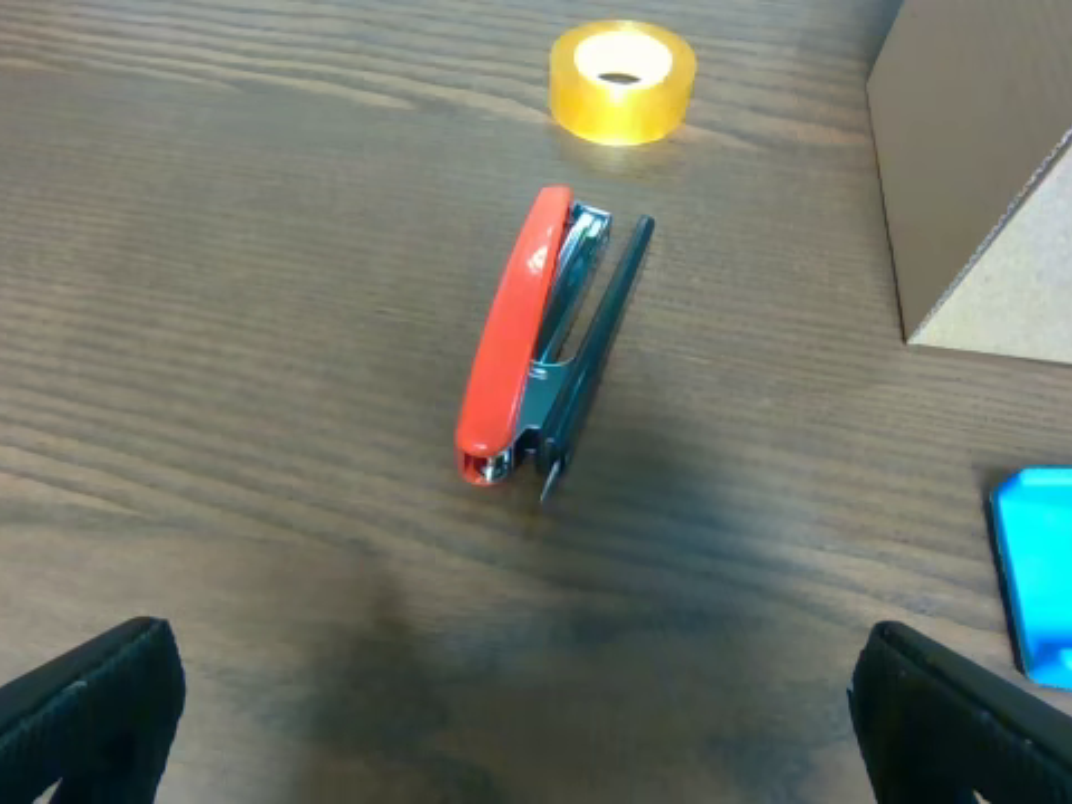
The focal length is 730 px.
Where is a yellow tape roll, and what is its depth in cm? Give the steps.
Pixel: (624, 63)
Opposite edges: (550, 82), (691, 82)
Apparent span = 691 - 550 = 141 px
True span ≈ 5.2 cm
Distance = focal length * true span / apparent span = 730 * 5.2 / 141 = 26.9 cm
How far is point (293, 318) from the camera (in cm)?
23.3
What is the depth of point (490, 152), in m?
0.273
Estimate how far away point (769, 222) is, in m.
0.256
